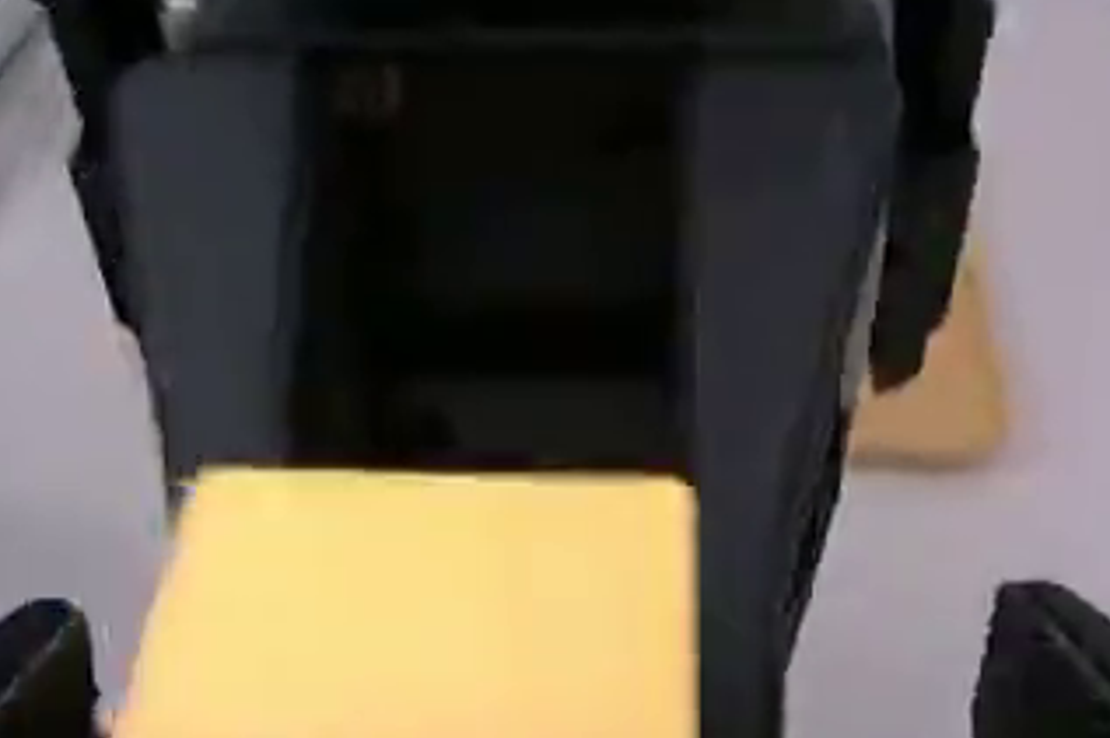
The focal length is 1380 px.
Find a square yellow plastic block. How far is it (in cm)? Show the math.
Pixel: (435, 659)
Edge pixels: (117, 720), (695, 730)
Size in the image = √((695 - 117)² + (730 - 720)²) = 578 px
Actual size ≈ 3.2 cm
Distance = focal length × actual size / size in the image = 1380 × 3.2 / 578 = 7.6 cm
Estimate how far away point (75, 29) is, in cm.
14.9
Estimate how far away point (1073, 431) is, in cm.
58.0
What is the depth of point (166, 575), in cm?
8.4
